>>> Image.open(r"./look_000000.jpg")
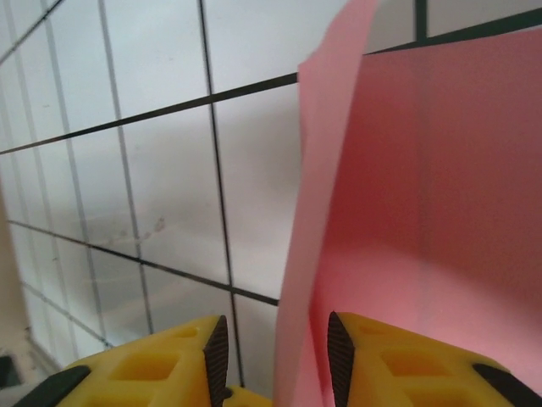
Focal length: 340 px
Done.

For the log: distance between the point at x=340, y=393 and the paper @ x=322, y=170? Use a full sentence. The paper @ x=322, y=170 lies at a distance from the point at x=340, y=393 of about 79 mm.
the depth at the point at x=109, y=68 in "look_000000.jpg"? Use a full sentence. The picture puts the point at x=109, y=68 in "look_000000.jpg" at a depth of 227 mm.
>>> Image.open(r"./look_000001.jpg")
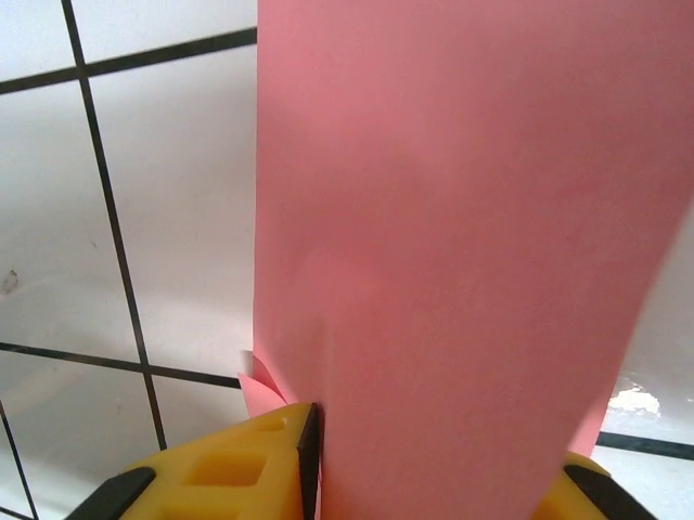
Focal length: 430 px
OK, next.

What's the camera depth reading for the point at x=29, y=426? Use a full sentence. The point at x=29, y=426 has a depth from the camera of 196 mm.
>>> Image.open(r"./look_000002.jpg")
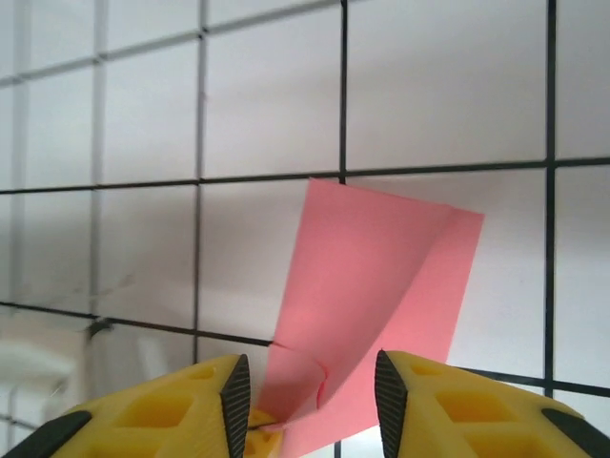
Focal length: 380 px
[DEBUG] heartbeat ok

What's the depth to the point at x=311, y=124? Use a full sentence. The camera's distance to the point at x=311, y=124 comes out to 219 mm.
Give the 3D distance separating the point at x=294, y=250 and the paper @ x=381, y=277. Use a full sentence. Going straight from the point at x=294, y=250 to the paper @ x=381, y=277 covers 53 mm.
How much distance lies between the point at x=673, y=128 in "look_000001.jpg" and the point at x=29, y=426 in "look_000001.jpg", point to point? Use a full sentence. Going straight from the point at x=673, y=128 in "look_000001.jpg" to the point at x=29, y=426 in "look_000001.jpg" covers 258 mm.
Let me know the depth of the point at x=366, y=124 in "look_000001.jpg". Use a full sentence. The distance from the camera to the point at x=366, y=124 in "look_000001.jpg" is 98 mm.
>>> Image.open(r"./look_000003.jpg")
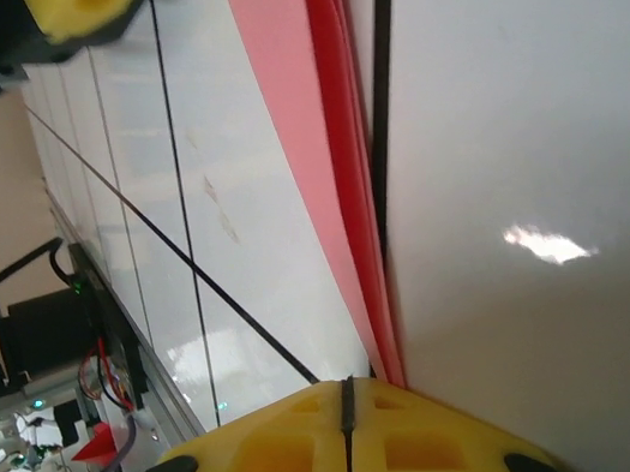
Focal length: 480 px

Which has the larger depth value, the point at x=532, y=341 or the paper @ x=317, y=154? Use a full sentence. Depth comparison of the point at x=532, y=341 and the paper @ x=317, y=154: the farther is the paper @ x=317, y=154.
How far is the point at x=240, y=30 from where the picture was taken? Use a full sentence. From the look of it, the point at x=240, y=30 is 96 mm from the camera.
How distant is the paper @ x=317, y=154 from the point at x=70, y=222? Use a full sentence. The paper @ x=317, y=154 lies at a distance from the point at x=70, y=222 of about 484 mm.
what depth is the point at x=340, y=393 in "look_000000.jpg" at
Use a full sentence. The picture puts the point at x=340, y=393 in "look_000000.jpg" at a depth of 77 mm.
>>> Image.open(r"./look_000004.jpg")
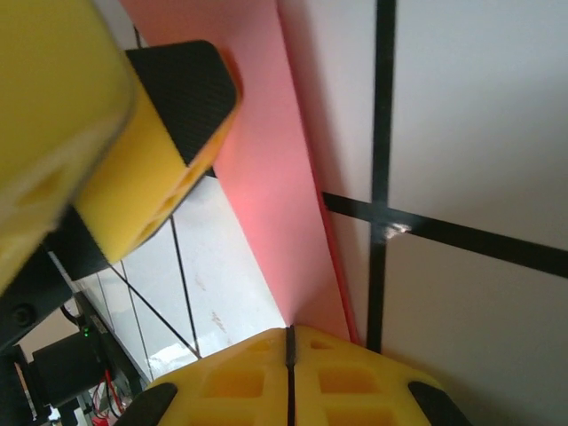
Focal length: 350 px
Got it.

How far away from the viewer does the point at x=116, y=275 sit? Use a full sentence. Along the camera's viewing axis, the point at x=116, y=275 is 263 mm out.
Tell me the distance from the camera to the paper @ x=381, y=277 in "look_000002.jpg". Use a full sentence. The paper @ x=381, y=277 in "look_000002.jpg" has a depth from the camera of 201 mm.
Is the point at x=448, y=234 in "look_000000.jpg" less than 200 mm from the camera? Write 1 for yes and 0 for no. 1
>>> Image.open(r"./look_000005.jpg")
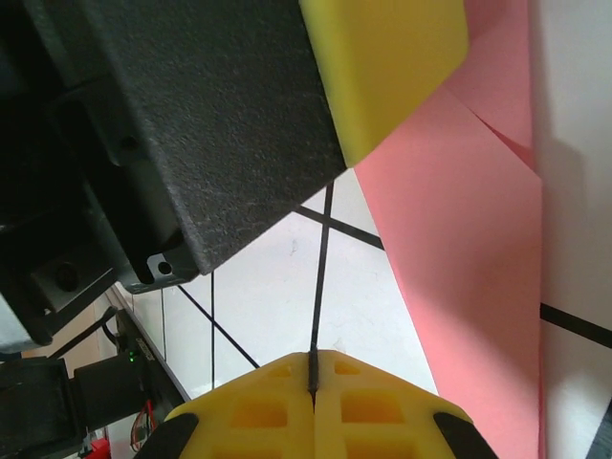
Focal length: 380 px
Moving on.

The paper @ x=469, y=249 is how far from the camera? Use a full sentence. The paper @ x=469, y=249 is at a depth of 106 mm.
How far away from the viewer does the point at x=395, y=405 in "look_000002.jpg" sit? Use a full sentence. The range from the camera to the point at x=395, y=405 in "look_000002.jpg" is 74 mm.
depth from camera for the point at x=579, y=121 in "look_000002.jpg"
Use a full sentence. The point at x=579, y=121 in "look_000002.jpg" is at a depth of 167 mm.
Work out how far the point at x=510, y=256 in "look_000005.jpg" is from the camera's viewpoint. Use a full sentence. Along the camera's viewing axis, the point at x=510, y=256 in "look_000005.jpg" is 97 mm out.
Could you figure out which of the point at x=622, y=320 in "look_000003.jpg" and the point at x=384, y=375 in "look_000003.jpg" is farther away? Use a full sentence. Comparing the point at x=622, y=320 in "look_000003.jpg" with the point at x=384, y=375 in "look_000003.jpg", the object at greater depth is the point at x=384, y=375 in "look_000003.jpg".
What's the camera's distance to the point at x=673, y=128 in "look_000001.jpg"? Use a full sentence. The point at x=673, y=128 in "look_000001.jpg" is at a depth of 75 mm.
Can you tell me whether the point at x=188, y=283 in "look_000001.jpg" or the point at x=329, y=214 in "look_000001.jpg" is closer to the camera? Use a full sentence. Checking the point at x=188, y=283 in "look_000001.jpg" against the point at x=329, y=214 in "look_000001.jpg", the one with less depth is the point at x=329, y=214 in "look_000001.jpg".
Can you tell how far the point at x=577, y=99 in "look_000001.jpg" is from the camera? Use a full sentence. Relative to the camera, the point at x=577, y=99 in "look_000001.jpg" sits at a depth of 80 mm.
